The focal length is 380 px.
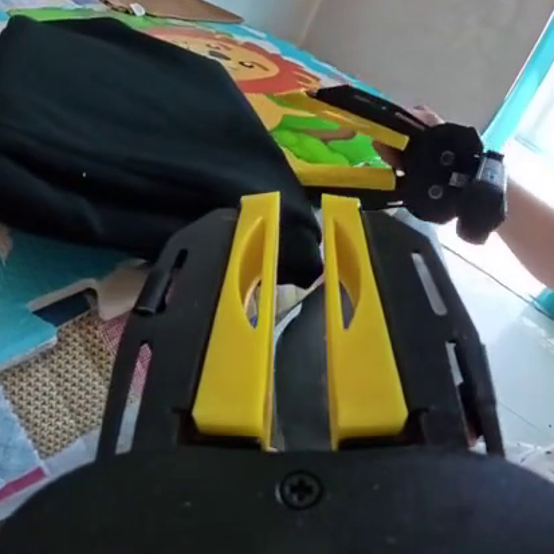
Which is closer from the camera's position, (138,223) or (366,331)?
(366,331)

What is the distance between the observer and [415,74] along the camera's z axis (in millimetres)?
1844

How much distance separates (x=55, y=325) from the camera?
0.263 m

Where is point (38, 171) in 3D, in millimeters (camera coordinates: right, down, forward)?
(-140, -54, 188)

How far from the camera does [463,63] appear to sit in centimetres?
166.1

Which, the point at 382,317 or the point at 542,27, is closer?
the point at 382,317

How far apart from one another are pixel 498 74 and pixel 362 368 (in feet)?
7.179

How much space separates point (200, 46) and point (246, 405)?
3.063 ft

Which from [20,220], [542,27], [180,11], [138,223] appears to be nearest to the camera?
[20,220]

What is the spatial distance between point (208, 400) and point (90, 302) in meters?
0.254

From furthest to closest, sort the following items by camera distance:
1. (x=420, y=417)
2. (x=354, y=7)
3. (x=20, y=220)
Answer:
(x=354, y=7)
(x=20, y=220)
(x=420, y=417)

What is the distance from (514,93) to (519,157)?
1.516 feet

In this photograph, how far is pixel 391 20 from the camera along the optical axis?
176.1 centimetres

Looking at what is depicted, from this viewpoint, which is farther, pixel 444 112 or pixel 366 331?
pixel 444 112

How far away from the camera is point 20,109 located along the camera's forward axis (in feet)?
0.620

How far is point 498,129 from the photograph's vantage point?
179.4 cm

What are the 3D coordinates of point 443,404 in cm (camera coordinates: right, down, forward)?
(3.1, 2.6, 6.7)

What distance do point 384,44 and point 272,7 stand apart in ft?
2.304

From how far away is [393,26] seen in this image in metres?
1.771

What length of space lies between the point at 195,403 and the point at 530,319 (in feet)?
8.053

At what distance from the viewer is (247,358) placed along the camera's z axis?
0.077 metres

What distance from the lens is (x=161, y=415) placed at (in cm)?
6.9

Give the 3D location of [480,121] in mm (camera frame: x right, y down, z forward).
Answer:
(1138, -822, 1761)
